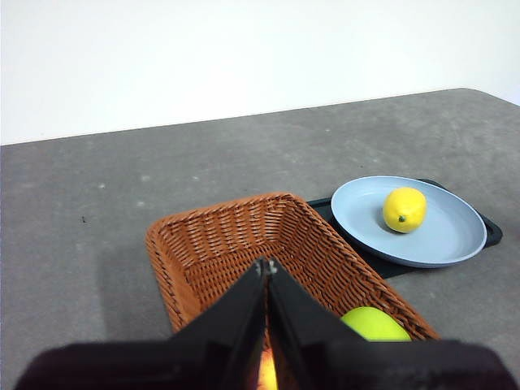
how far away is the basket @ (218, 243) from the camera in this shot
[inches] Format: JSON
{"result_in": 17.7}

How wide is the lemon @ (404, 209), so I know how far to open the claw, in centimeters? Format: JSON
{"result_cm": 5.5}

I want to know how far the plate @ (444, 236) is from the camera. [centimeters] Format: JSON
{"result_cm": 50.8}

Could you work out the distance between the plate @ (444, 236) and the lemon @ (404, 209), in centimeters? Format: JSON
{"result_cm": 7.9}

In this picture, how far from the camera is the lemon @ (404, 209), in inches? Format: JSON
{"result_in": 19.0}

